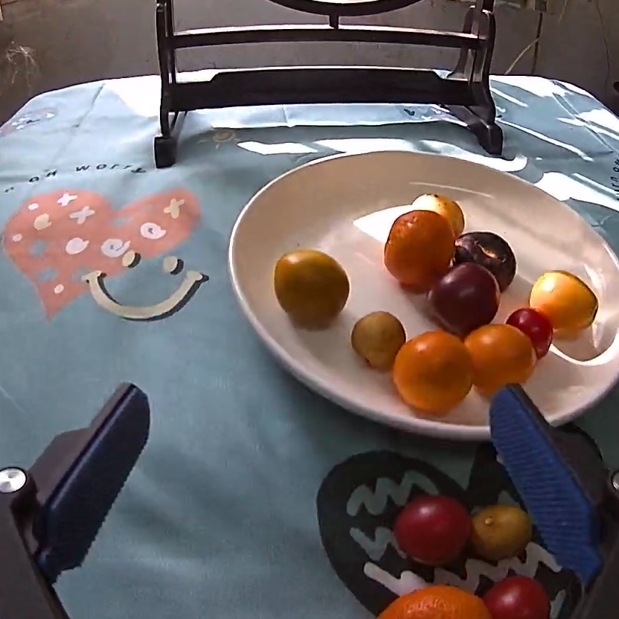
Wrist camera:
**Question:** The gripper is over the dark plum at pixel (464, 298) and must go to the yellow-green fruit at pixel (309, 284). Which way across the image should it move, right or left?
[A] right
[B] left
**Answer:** [B] left

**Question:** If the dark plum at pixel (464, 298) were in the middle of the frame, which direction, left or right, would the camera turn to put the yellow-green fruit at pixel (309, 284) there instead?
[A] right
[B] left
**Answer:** [B] left

